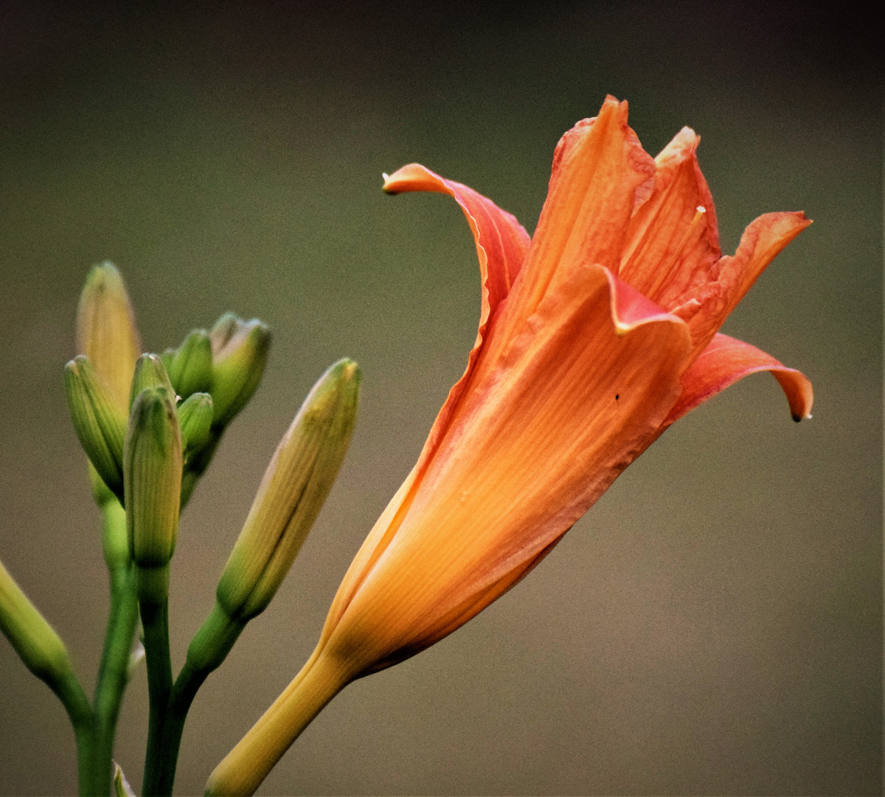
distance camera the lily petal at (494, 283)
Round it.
~15 cm.
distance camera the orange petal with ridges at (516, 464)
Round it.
~15 cm.
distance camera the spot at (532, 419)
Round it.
~15 cm.
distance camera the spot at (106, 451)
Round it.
~16 cm.
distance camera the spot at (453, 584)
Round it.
~15 cm.
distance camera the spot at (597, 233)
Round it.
~15 cm.
